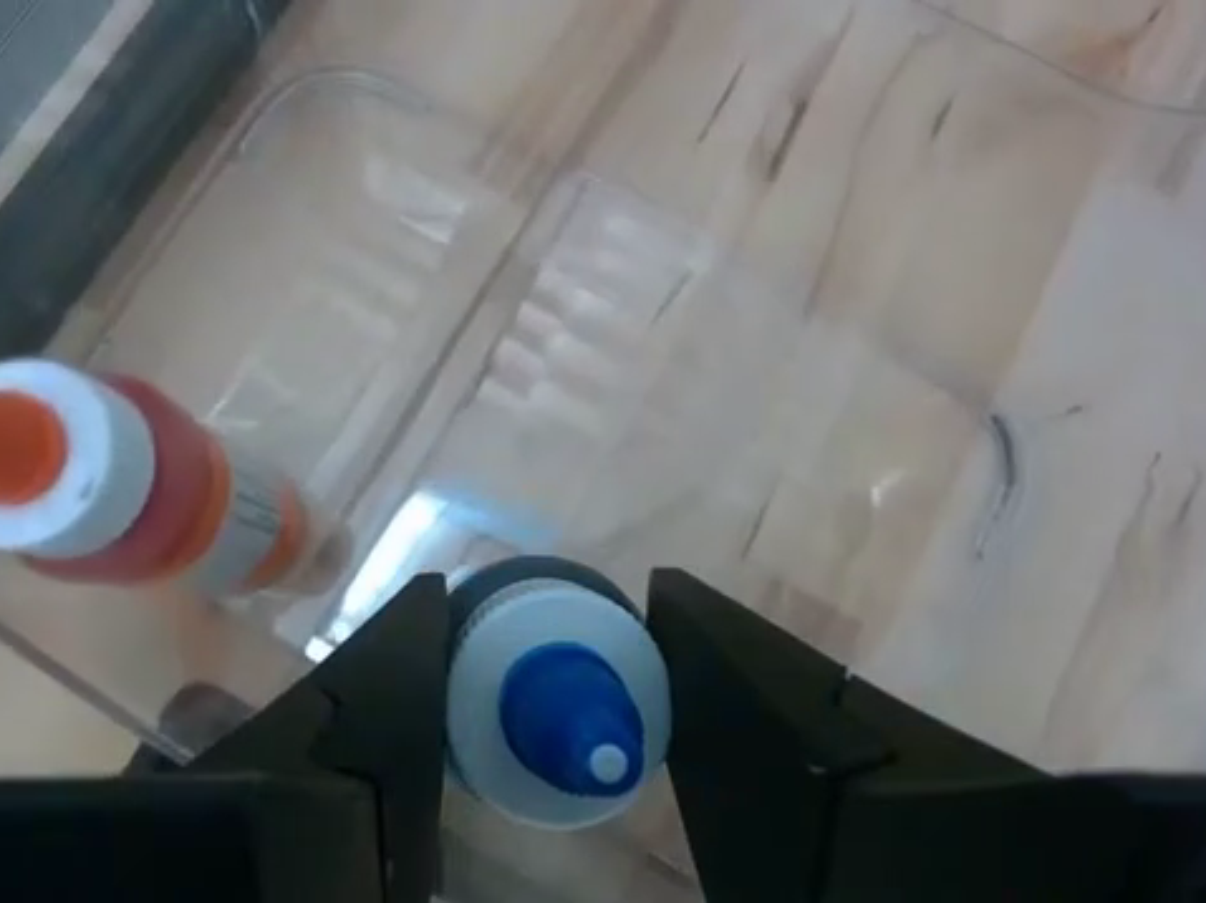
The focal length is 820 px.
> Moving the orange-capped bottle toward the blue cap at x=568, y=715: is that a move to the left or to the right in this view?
right
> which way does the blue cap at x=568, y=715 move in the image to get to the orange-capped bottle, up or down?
up
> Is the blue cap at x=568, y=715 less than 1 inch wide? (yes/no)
yes
